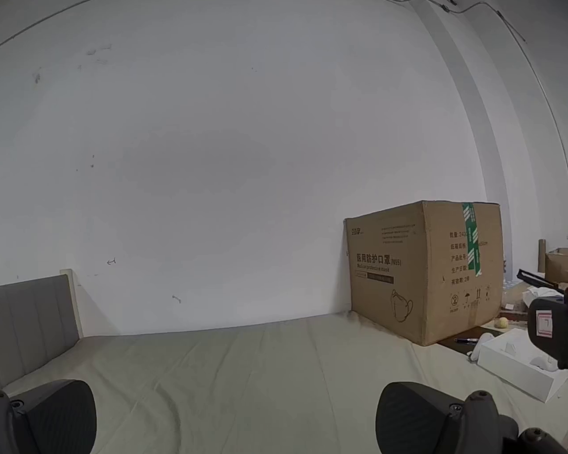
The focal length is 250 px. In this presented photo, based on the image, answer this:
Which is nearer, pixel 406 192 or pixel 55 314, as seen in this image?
pixel 55 314

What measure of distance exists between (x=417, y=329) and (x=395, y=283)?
211 millimetres

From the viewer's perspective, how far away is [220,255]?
121.5 cm

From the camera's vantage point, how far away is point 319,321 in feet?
3.804

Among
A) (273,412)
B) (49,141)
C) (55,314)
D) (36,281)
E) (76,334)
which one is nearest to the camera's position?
(273,412)

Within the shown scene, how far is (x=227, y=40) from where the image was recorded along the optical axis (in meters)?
1.344

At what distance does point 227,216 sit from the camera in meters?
1.241

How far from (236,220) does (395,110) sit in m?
1.321

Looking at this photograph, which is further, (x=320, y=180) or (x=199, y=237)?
(x=320, y=180)

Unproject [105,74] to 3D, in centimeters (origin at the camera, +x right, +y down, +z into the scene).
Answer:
(-105.3, -103.4, 115.1)

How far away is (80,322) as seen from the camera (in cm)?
99.0

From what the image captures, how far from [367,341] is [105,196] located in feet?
4.638

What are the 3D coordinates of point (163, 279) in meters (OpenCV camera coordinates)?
(-0.595, 0.256, 1.137)

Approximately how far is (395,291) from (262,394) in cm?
66.4

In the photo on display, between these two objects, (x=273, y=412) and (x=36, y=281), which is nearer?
(x=273, y=412)

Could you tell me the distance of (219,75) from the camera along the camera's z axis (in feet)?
4.284

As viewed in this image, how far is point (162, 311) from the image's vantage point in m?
1.117

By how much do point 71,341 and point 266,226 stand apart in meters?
1.181

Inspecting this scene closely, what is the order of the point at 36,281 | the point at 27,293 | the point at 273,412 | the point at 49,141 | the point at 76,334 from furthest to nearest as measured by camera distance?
1. the point at 49,141
2. the point at 76,334
3. the point at 36,281
4. the point at 27,293
5. the point at 273,412

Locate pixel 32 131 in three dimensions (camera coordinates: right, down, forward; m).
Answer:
(-1.562, -0.719, 1.000)

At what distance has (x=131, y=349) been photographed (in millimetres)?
838

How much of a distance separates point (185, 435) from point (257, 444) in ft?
0.512

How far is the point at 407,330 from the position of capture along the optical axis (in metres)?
0.851
